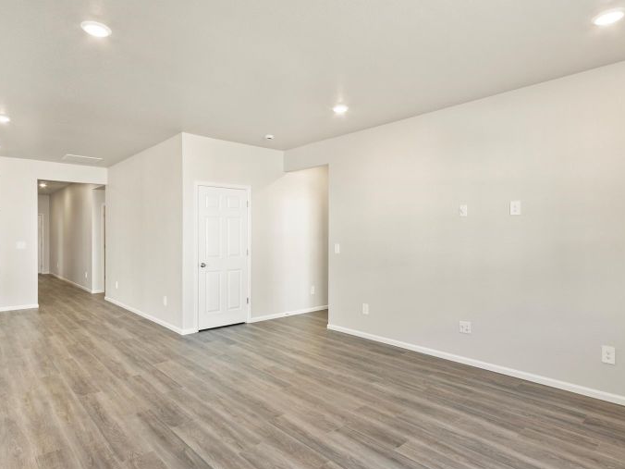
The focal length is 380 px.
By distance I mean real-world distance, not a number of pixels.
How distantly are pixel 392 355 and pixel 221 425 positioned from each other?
2.18 m

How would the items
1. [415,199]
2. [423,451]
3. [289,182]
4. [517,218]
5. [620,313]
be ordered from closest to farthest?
[423,451], [620,313], [517,218], [415,199], [289,182]

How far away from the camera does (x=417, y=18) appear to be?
2352 mm

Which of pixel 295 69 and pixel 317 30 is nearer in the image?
pixel 317 30

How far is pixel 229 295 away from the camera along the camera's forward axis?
18.1ft

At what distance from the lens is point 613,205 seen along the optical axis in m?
3.09

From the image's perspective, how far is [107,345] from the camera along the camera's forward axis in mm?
4532

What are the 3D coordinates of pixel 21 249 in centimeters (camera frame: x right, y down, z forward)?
(-521, 27, 669)

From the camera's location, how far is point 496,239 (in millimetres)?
3727

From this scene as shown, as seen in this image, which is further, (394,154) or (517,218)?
(394,154)

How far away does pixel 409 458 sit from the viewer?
2315 millimetres

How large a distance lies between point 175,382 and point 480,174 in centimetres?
355

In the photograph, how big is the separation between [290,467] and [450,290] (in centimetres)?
257

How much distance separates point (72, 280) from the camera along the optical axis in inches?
387

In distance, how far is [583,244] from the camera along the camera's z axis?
10.6ft

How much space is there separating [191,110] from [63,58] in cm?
138

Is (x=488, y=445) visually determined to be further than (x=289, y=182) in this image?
No

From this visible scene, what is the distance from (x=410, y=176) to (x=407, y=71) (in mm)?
1506

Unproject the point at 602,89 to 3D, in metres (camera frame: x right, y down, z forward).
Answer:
(2.35, -1.18, 3.13)

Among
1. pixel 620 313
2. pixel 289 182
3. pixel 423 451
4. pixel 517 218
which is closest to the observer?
pixel 423 451

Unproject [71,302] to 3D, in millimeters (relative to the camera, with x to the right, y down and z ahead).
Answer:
(-4708, 1319, 7319)

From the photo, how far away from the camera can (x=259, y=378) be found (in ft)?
11.7

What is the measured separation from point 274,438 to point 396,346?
7.89 feet
